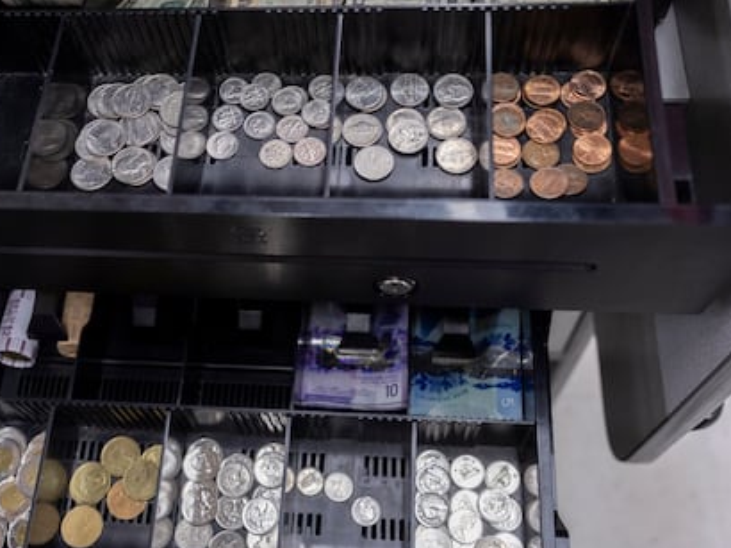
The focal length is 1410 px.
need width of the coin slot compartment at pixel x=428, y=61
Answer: 8.0 cm.
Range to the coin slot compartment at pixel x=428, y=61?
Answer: 77.6 cm.
